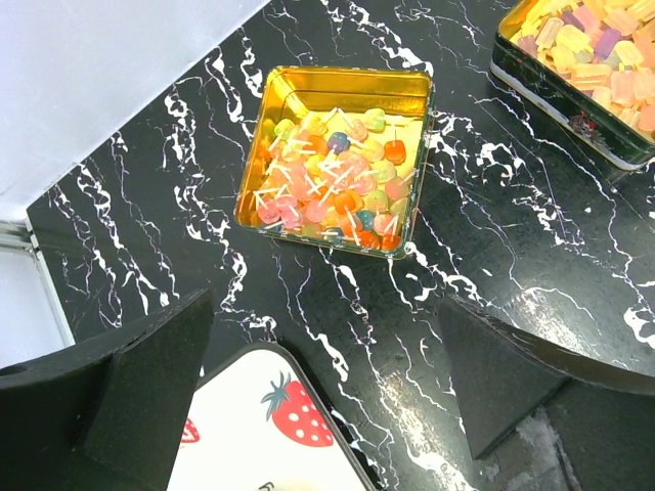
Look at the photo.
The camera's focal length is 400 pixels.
<question>How far must the jaws travel forward to reach the level of the gold tin located at 299,92? Reply in plain English.</question>
<answer>32.7 cm or so.</answer>
<question>Which side would I find the gold tin located at 299,92 on relative to my fingers, left or right? Reply in plain English.</question>
<answer>Left, no doubt.</answer>
